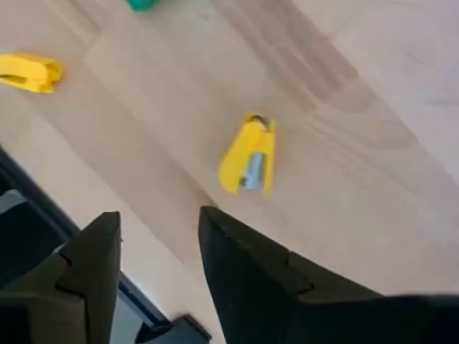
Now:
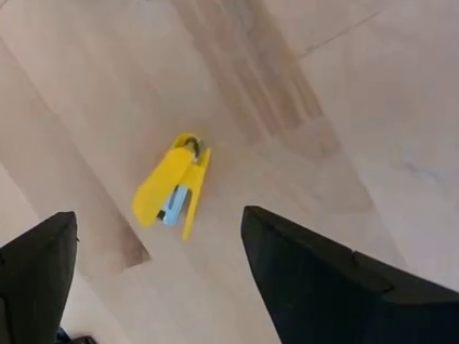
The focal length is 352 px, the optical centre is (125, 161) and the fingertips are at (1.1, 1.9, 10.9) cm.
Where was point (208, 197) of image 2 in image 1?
[279, 157]
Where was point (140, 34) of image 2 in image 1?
[203, 46]
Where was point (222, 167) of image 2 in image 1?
[286, 133]
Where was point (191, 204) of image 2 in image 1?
[267, 166]
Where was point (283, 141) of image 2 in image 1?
[330, 103]
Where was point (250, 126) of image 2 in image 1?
[302, 97]
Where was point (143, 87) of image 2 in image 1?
[210, 85]
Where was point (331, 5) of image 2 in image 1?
out of view
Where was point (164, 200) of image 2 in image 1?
[243, 168]
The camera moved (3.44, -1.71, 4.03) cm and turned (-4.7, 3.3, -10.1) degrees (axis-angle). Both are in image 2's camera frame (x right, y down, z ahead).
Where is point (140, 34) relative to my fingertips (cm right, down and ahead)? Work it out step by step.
In image 1: (203, 46)
Lens distortion: small
Corrected for the turn = (203, 46) rotated by (4.7, -3.3, 10.1) degrees = (206, 29)
Disparity in x = 206 - 140 = 66 px
Pixels from centre = 206 - 125 = 81 px
Depth = (focal length * move right - pixels from centre * move ahead) / disparity = (352 * 3.44 - 81 * 4.03) / 66 = (1210.88 - 326.43) / 66 = 884.45 / 66 = 13.4 cm
Right of the camera = (x - centre x) * depth / focal length = (140 - 125) * 13.4 / 352 = 0.6 cm
Down from the camera = (y - centre y) * depth / focal length = (34 - 161) * 13.4 / 352 = -4.8 cm
Offset = (right, down, depth) - fingertips = (0.6, -4.8, 13.4) - (1.1, 1.9, 10.9) = (-0.5, -6.7, 2.5) cm
Between the fingers? no
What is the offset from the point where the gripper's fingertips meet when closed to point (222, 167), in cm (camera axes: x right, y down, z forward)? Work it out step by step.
In image 1: (286, 133)
Lens distortion: small
Corrected for the turn = (286, 133) rotated by (4.7, -3.3, 10.1) degrees = (268, 131)
Disparity in x = 268 - 222 = 46 px
Pixels from centre = 268 - 125 = 143 px
Depth = (focal length * move right - pixels from centre * move ahead) / disparity = (352 * 3.44 - 143 * 4.03) / 46 = (1210.88 - 576.29) / 46 = 634.59 / 46 = 13.8 cm
Right of the camera = (x - centre x) * depth / focal length = (222 - 125) * 13.8 / 352 = 3.8 cm
Down from the camera = (y - centre y) * depth / focal length = (167 - 161) * 13.8 / 352 = 0.2 cm
Offset = (right, down, depth) - fingertips = (3.8, 0.2, 13.8) - (1.1, 1.9, 10.9) = (2.7, -1.7, 2.9) cm
Between the fingers? no
